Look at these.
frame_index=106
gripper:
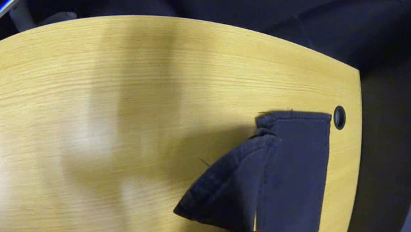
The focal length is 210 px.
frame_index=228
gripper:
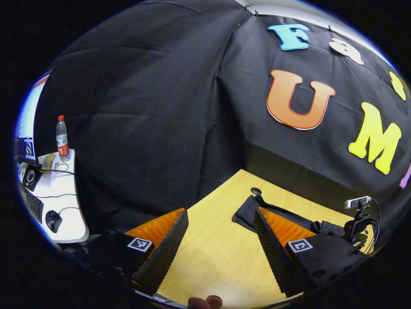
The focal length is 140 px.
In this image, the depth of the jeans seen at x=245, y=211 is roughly 16.2 in.
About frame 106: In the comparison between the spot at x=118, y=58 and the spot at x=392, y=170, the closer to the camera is the spot at x=118, y=58.
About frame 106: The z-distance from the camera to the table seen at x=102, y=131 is 8.1 in.
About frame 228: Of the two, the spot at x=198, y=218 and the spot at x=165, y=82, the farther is the spot at x=165, y=82.
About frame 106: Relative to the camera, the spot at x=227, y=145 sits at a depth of 10.6 in.
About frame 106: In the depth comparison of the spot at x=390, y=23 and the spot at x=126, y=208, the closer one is the spot at x=126, y=208.
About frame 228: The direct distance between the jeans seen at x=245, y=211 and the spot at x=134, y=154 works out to 22.1 in.
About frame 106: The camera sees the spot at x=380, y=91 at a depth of 14.5 in.
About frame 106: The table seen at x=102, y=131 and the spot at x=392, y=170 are 23.1 in apart.
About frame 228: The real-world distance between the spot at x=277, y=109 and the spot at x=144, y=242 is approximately 26.1 in.
